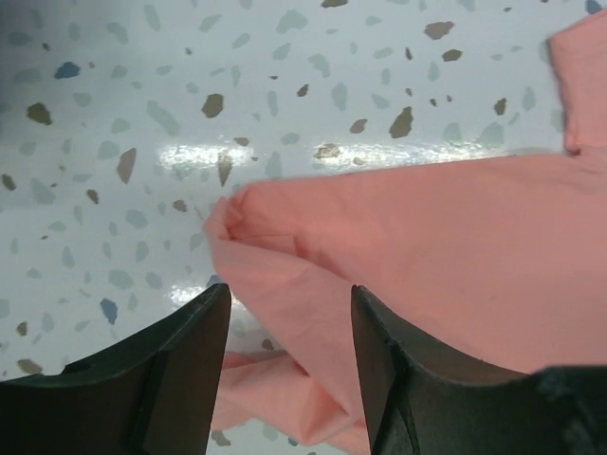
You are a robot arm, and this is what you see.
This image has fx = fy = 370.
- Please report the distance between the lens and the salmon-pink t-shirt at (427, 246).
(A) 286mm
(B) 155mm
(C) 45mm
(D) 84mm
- (A) 286mm
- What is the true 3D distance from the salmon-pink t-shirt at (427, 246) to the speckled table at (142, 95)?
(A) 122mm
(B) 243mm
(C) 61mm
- (B) 243mm
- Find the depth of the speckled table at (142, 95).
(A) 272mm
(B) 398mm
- (A) 272mm
